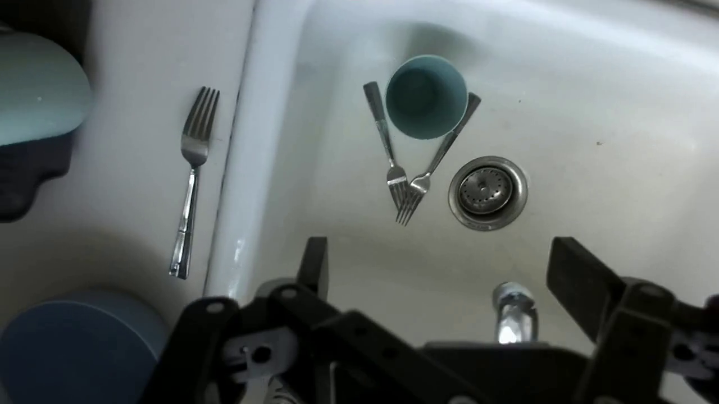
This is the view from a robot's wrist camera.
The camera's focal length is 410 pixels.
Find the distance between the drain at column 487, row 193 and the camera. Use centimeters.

61.6 centimeters

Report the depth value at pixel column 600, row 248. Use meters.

0.614 meters

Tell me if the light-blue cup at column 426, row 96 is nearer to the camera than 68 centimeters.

yes

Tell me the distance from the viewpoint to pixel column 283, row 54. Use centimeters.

37.0 centimeters

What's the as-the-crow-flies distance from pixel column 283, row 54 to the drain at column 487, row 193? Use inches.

14.8 inches

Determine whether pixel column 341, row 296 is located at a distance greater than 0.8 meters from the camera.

no

